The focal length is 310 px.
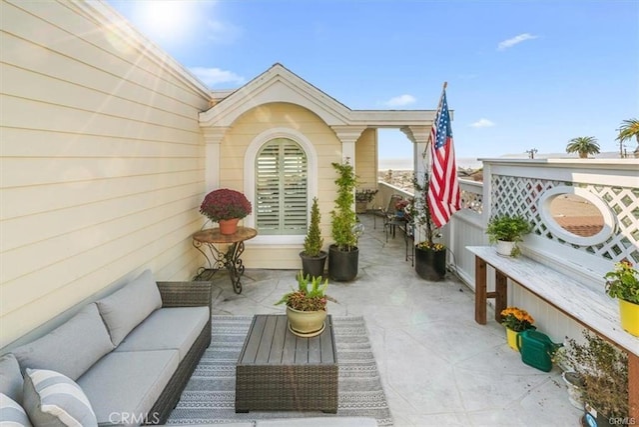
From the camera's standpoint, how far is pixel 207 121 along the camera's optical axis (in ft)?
18.0

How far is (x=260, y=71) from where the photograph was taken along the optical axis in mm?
5363

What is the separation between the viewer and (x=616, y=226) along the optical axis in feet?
8.13

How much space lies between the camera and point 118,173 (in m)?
3.19

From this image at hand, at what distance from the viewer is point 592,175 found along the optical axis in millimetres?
2627

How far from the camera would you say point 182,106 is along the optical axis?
4773 millimetres

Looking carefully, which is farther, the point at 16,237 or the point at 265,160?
the point at 265,160

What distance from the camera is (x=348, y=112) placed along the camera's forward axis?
548 centimetres

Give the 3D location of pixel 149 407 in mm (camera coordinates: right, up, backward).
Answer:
(-1069, -1217, -1958)

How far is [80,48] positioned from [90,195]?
1.26m

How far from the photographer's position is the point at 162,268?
4.19 m

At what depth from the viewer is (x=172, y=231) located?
448 cm

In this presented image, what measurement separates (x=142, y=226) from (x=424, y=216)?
4.36 meters

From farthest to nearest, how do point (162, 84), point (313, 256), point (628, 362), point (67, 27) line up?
point (313, 256) → point (162, 84) → point (67, 27) → point (628, 362)

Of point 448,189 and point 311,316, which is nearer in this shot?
point 311,316

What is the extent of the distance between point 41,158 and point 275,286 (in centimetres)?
363

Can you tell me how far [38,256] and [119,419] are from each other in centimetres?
131

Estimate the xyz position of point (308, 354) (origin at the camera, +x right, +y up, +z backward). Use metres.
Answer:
(-0.09, -1.12, -2.47)

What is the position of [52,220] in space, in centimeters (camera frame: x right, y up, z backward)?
(-200, -5, -234)

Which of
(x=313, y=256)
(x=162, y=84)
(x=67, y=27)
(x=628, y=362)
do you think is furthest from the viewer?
(x=313, y=256)

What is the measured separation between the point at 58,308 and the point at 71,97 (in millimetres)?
1682

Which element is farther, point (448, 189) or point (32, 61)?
point (448, 189)

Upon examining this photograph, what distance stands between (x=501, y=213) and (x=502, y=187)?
340 millimetres
